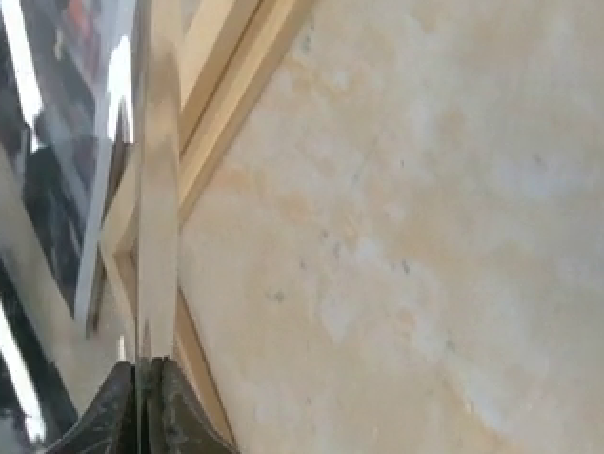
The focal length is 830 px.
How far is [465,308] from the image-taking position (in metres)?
0.192

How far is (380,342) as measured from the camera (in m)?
0.221

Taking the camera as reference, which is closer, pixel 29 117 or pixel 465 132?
pixel 465 132

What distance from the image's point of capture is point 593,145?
15.9 centimetres

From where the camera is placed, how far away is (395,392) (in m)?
0.218

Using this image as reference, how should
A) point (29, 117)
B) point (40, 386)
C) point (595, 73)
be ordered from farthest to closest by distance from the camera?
point (40, 386)
point (29, 117)
point (595, 73)

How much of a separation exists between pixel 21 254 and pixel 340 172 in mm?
388

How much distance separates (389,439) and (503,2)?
0.115 metres

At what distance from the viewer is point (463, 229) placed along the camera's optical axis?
0.621 feet

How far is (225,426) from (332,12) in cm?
16.4

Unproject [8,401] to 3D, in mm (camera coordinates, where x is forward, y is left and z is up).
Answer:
(561, 210, -125)

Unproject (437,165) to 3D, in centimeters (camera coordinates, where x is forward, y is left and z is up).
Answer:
(19.3, -2.9, 1.4)

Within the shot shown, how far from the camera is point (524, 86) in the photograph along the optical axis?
16.9cm

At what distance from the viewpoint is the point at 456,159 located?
0.187 metres

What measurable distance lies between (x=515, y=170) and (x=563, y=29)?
0.029m

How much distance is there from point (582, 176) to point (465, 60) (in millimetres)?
36

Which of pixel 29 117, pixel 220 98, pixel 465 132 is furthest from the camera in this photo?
pixel 29 117

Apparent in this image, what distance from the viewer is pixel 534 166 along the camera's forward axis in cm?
17.0

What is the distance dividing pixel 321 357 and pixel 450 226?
0.072 m

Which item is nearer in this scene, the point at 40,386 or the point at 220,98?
the point at 220,98

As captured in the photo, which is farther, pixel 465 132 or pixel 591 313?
pixel 465 132

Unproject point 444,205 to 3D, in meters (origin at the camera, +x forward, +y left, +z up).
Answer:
(0.192, -0.031, 0.005)

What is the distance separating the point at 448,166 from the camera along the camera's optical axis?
19.0cm
